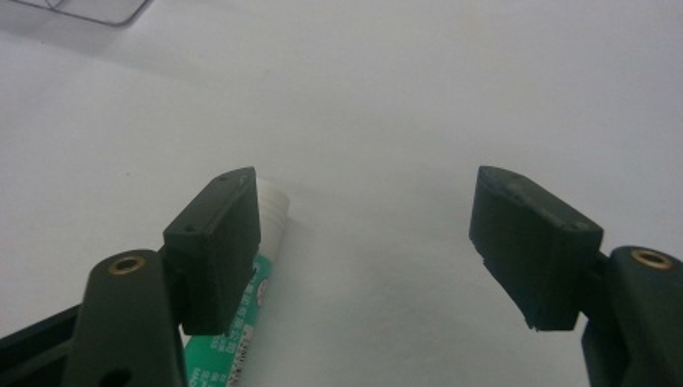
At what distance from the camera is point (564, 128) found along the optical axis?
17.5 cm

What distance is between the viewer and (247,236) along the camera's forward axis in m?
0.089

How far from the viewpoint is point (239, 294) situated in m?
0.082

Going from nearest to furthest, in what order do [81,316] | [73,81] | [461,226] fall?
[81,316]
[461,226]
[73,81]

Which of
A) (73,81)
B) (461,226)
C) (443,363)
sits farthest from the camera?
(73,81)

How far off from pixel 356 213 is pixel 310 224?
0.79 inches

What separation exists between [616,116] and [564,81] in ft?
0.103

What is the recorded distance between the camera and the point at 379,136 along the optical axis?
16.7cm

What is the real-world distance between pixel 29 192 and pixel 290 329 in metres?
0.123

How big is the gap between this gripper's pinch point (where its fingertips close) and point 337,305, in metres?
0.041

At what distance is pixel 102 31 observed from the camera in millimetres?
190

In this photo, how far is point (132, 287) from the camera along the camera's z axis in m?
0.061

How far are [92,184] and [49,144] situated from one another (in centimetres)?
3.2

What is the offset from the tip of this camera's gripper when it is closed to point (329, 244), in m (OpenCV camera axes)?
(-0.013, 0.014, 0.029)

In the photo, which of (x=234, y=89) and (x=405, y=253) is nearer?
(x=405, y=253)

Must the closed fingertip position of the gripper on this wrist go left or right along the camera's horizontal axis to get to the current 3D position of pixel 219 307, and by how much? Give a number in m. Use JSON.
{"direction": "left", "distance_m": 0.034}

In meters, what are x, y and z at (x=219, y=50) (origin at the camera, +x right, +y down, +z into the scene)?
(-0.065, -0.076, 0.187)

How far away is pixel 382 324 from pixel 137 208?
0.108m

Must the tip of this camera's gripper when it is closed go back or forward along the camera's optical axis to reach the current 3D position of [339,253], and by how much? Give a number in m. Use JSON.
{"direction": "forward", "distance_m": 0.027}

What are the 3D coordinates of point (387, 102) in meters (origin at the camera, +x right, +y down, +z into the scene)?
(0.023, -0.046, 0.177)

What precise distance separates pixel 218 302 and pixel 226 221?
0.055ft

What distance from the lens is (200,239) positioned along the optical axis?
0.219 feet

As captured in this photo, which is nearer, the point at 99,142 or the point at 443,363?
the point at 443,363

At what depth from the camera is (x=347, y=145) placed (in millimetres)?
163

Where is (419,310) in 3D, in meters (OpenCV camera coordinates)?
(0.029, 0.044, 0.131)

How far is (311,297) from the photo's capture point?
0.131 meters

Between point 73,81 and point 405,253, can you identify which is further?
point 73,81
